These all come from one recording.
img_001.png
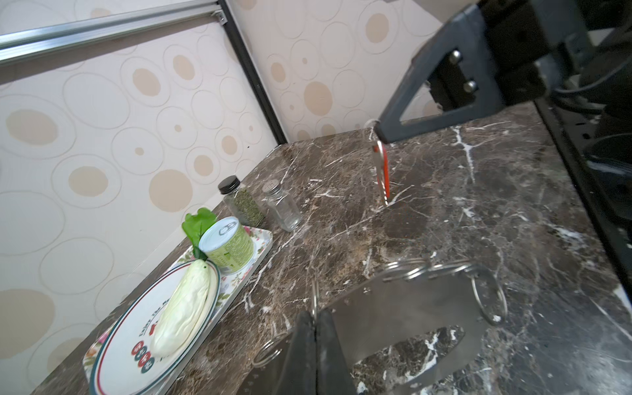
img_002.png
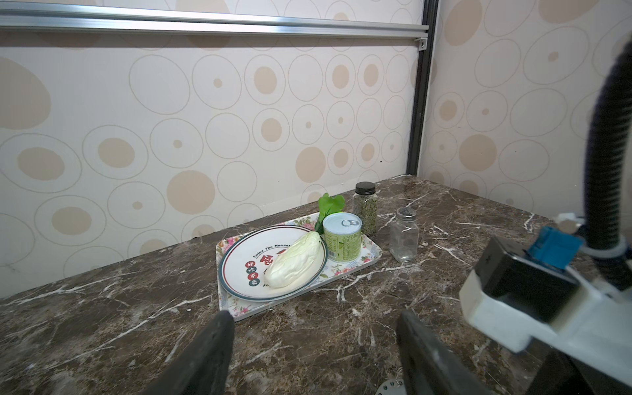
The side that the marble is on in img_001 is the right.
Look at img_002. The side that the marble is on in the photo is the left.
